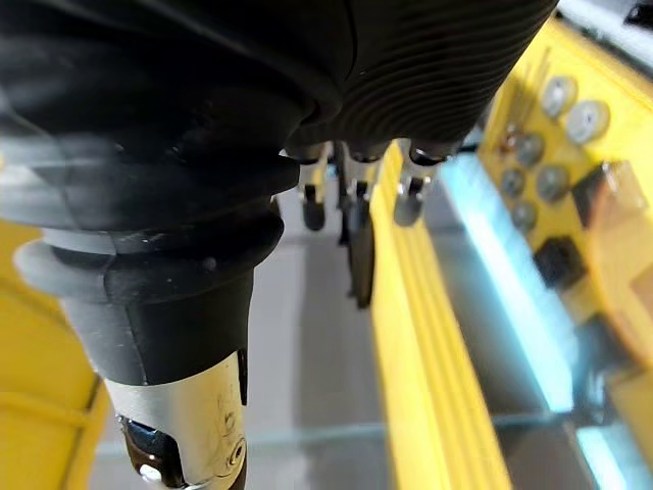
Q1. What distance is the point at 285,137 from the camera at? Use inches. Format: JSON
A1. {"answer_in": 2.5}

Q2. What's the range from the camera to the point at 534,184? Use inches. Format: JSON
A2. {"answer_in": 27.5}

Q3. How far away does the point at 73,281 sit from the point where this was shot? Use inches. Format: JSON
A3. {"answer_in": 2.0}

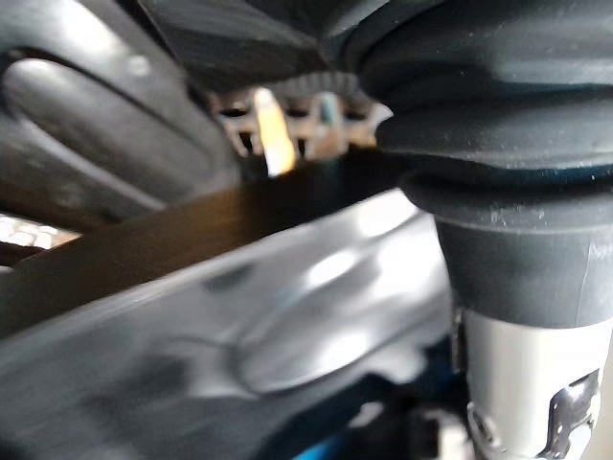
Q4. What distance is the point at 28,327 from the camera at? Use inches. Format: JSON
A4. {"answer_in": 3.9}

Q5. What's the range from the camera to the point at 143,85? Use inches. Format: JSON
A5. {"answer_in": 6.8}

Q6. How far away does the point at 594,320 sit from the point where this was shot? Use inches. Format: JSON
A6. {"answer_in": 2.8}

